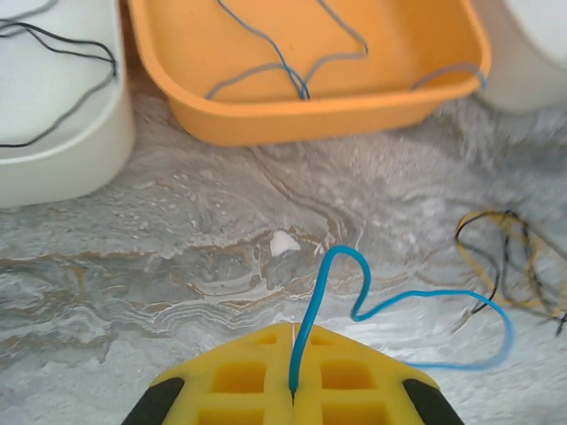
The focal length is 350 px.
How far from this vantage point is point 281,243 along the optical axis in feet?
0.82

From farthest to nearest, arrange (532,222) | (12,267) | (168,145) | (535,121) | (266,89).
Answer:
1. (535,121)
2. (532,222)
3. (266,89)
4. (168,145)
5. (12,267)

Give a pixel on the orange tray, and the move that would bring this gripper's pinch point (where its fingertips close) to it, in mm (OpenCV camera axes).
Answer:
[310,119], offset (13, -94, 128)

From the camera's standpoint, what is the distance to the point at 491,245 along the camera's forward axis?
0.29 metres

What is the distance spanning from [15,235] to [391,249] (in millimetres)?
257

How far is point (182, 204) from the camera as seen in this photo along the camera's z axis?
0.804 ft

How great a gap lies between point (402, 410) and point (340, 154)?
24.5cm

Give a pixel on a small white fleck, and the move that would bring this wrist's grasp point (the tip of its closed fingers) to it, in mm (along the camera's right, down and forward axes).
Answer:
(283, 242), offset (-4, -14, 159)

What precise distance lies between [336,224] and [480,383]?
15.5 cm

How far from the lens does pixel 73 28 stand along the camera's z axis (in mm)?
264

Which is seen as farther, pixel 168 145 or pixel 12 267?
pixel 168 145

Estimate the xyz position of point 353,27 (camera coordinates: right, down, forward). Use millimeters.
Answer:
(61, -175, 325)

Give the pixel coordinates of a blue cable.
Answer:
[340,249]

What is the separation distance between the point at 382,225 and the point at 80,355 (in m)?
0.22

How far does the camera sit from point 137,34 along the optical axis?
196 millimetres

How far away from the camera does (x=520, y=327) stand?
0.27m

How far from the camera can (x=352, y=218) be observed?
270 millimetres

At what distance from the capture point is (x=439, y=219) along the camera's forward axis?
0.939ft

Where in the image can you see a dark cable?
(87, 96)

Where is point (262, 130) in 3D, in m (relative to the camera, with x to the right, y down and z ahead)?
(-0.016, -0.054, 0.227)

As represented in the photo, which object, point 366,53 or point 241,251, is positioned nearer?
point 241,251
